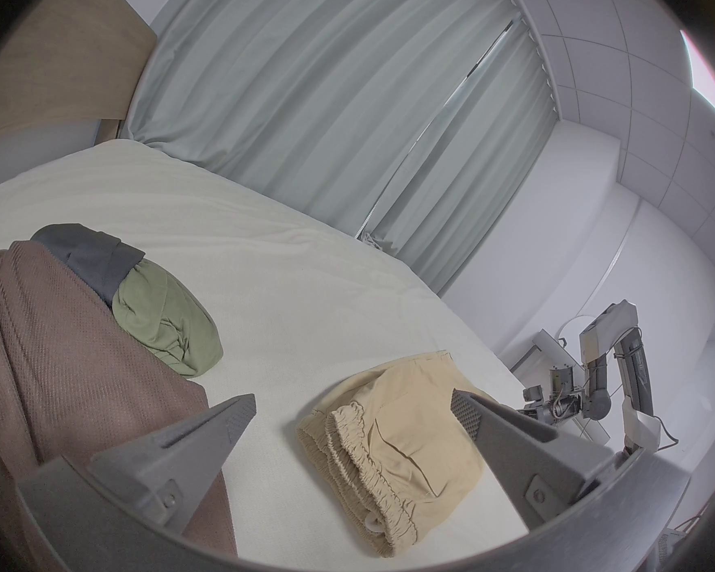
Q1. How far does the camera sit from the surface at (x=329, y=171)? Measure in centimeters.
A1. About 106.7 cm from the camera.

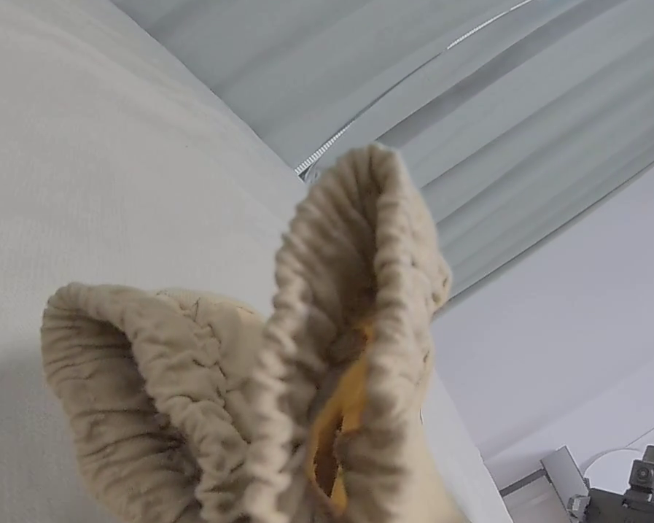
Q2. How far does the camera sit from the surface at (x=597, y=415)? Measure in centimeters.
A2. About 189.7 cm from the camera.

